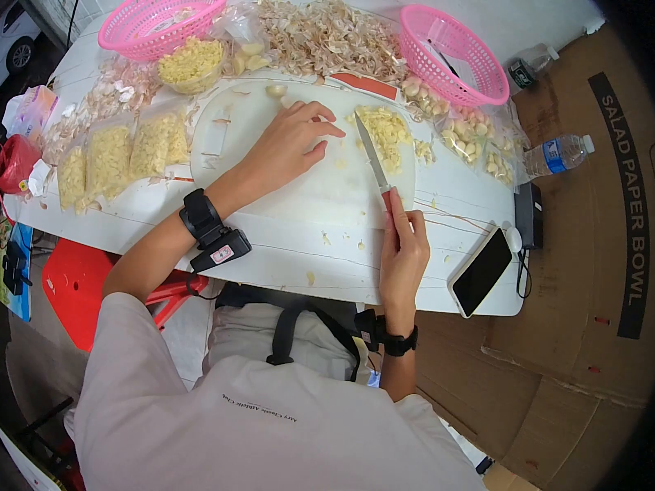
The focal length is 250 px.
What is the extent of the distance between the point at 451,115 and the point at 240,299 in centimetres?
50.0

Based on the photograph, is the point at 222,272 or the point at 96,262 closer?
the point at 222,272

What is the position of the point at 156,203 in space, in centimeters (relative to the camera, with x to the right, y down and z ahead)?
(-22.6, -5.7, 27.4)

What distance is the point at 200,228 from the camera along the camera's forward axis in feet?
0.767

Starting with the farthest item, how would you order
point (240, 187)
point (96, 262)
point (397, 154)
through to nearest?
point (96, 262)
point (397, 154)
point (240, 187)

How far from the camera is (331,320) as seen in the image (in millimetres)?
453

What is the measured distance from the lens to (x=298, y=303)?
455 millimetres

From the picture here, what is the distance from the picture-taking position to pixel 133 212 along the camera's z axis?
0.267 m

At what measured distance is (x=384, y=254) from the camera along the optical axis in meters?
0.314

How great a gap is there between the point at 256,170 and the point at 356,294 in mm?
201

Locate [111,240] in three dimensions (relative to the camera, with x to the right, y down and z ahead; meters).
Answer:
(-0.305, -0.008, 0.260)

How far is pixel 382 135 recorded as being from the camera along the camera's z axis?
13.14 inches

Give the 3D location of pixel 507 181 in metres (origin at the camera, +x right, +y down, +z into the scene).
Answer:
(0.367, -0.127, 0.399)

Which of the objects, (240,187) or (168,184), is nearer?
(240,187)

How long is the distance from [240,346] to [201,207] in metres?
0.246

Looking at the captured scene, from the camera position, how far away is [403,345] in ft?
1.054

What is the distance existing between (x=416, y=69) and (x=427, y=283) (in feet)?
1.197

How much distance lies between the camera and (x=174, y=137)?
266 millimetres

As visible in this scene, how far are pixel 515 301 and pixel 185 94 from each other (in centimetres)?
71.5

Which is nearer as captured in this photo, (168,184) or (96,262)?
(168,184)

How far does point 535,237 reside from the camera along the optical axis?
1.208 feet

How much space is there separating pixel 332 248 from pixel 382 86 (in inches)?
10.85

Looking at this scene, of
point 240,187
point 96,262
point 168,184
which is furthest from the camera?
point 96,262
